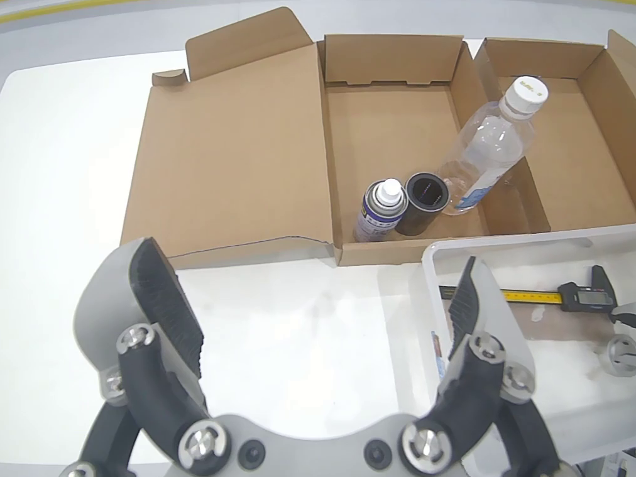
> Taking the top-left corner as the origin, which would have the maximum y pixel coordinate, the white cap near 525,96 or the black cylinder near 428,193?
The black cylinder
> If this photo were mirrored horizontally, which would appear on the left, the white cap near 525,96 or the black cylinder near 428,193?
The white cap
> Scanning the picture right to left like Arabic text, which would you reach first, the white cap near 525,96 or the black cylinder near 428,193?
The white cap
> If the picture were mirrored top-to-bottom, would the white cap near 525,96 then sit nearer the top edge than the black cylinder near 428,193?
No
